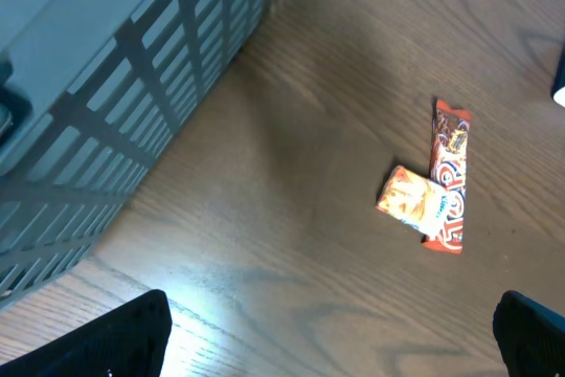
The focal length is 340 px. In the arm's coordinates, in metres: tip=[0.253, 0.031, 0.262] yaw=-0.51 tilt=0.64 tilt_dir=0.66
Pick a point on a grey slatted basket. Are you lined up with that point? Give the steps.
Grey slatted basket: at (71, 167)
Spot straight below the gripper: (257, 253)
Error right in the picture ≈ -0.108 m
Error up in the picture ≈ 0.054 m
Picture right, in the arm's axes = (cos(yaw), sin(yaw)) = (cos(-0.51), sin(-0.51)) = (0.873, -0.488)
Picture up, in the arm's axes = (-sin(yaw), cos(yaw)) = (0.488, 0.873)
Move = error right × picture right + error up × picture up = -0.108 × (0.873, -0.488) + 0.054 × (0.488, 0.873) = (-0.068, 0.100) m
New position = tip + move = (0.253, 0.031) + (-0.068, 0.100) = (0.185, 0.131) m
Distance to move = √((-0.068)² + 0.100²) = 0.121 m
Lined up (within 0.02 m)? 0.121 ≥ 0.02, so no
